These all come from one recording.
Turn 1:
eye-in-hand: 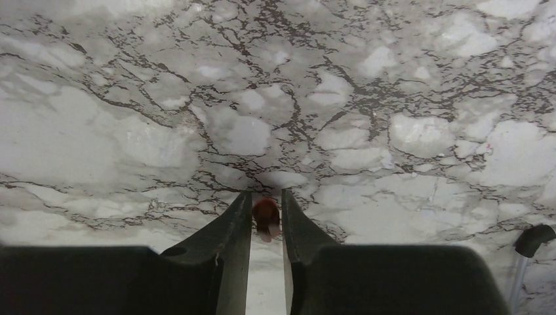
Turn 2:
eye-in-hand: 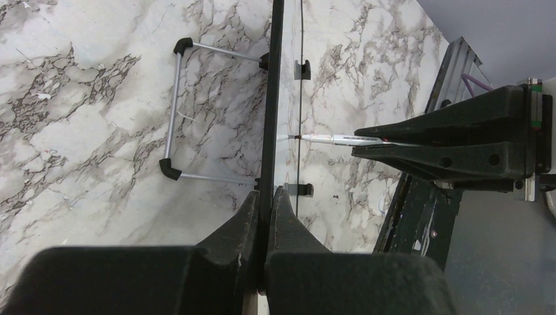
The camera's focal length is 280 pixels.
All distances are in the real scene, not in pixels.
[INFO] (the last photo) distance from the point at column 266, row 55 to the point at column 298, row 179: 6.6 inches.
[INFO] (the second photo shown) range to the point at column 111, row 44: 11.0 inches.
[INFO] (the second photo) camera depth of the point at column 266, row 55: 14.5 inches.
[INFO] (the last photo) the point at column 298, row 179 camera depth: 13.4 inches.
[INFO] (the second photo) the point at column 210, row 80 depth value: 12.8 inches.
